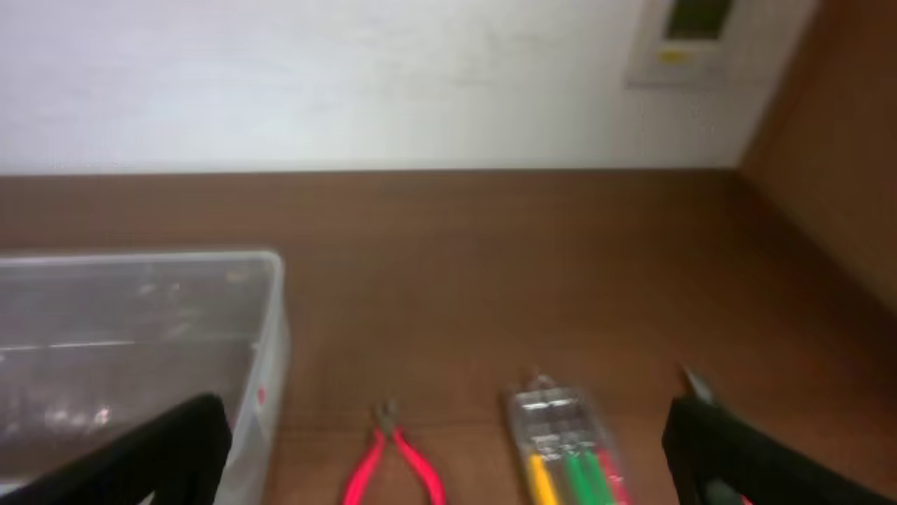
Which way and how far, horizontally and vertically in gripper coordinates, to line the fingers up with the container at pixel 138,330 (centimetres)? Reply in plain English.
The in-plane displacement from the gripper axis to the container at pixel 138,330 amounts to 28.7cm to the left and 17.0cm down.
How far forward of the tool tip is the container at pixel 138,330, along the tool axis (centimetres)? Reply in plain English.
The approach-axis offset between the TCP and the container at pixel 138,330 is 27.8cm.
